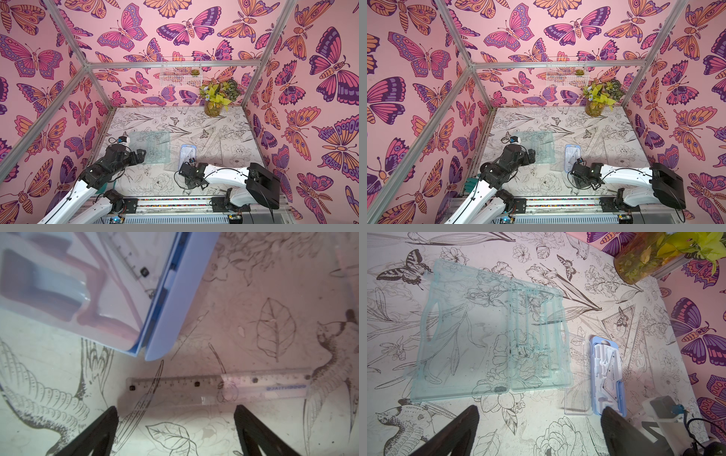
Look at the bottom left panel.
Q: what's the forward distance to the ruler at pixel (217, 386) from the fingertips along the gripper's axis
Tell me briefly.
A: 17 millimetres along the approach axis.
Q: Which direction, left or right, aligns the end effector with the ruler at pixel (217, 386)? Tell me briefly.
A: Going by the photo, right.
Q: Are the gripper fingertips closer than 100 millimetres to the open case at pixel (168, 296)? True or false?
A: true
